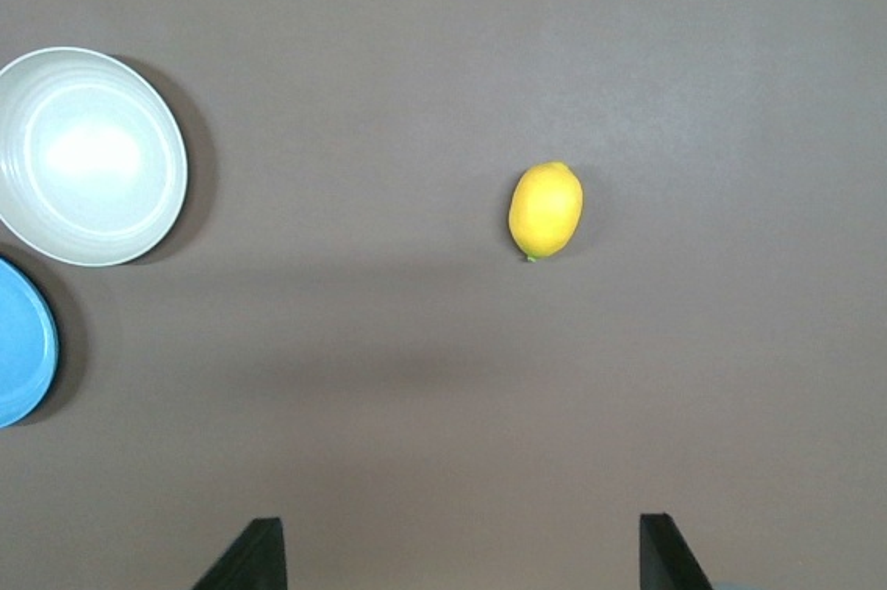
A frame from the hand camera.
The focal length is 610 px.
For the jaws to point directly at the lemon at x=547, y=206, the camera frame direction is up.
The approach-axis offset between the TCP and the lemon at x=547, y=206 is 36.7cm.
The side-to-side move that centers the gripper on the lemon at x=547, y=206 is 5.2cm to the right.
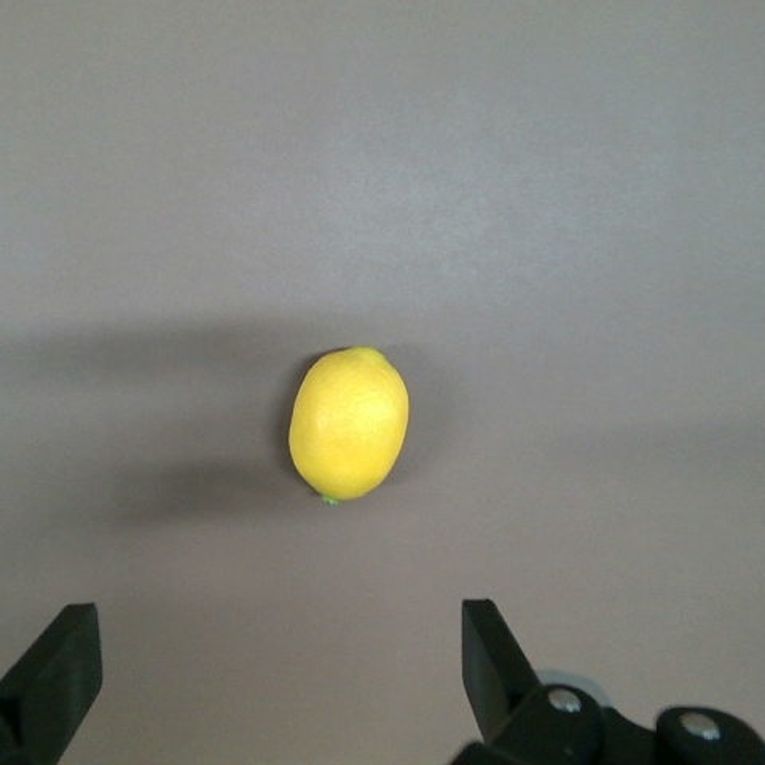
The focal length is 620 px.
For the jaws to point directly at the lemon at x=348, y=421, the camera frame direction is up.
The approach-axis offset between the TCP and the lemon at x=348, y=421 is 15.4cm.
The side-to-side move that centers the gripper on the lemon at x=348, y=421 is 2.5cm to the right.
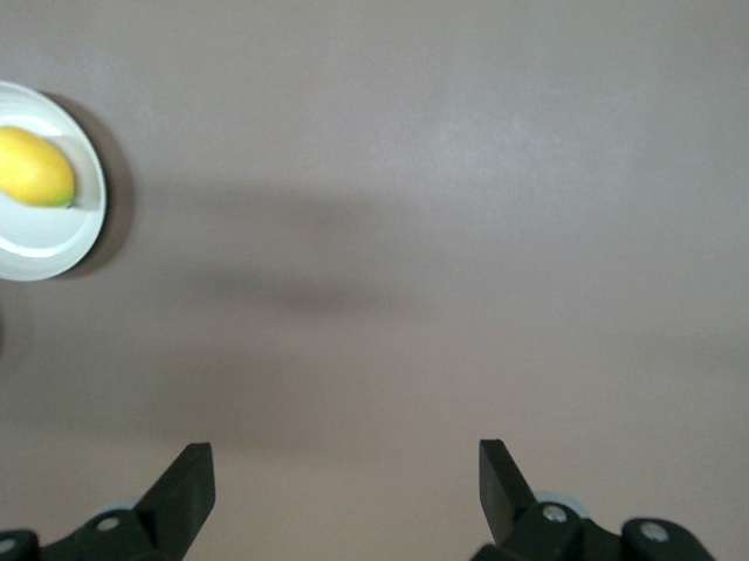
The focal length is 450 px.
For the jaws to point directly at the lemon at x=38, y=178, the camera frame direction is up.
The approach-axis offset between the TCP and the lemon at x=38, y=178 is 27.4cm.
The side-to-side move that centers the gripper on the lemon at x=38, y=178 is 30.3cm to the left.
